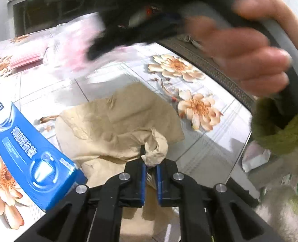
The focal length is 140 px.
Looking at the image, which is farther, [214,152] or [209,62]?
[209,62]

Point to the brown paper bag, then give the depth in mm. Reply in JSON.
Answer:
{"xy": [121, 121], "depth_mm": 138}

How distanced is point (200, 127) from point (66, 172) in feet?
0.538

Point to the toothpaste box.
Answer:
(29, 152)

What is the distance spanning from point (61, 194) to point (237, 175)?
2.946ft

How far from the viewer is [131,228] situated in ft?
0.289

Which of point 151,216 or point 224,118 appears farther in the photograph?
point 224,118

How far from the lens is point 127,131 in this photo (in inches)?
5.24

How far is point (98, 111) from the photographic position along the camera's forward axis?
0.478 ft

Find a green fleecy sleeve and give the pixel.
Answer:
(294, 127)

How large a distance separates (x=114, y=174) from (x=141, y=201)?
0.054 meters

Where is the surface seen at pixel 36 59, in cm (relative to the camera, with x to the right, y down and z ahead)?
(-22.3, -12.0, 18.5)

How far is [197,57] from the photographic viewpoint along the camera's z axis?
27.68 inches

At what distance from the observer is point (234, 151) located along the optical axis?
164 mm

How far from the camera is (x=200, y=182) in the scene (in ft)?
0.419

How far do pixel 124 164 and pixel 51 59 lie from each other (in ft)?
0.867

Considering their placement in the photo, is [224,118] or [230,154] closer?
[230,154]

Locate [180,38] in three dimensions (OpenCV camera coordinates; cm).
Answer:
(21.1, -55.6, 79.8)

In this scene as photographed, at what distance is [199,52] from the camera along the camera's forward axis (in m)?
0.726

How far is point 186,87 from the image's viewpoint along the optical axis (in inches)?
9.17
